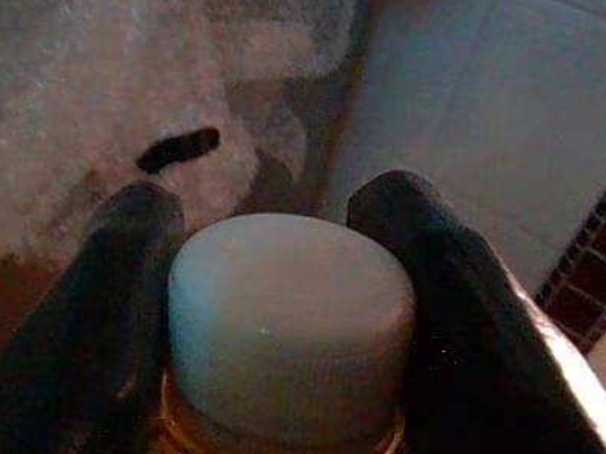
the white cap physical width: 0.025 m
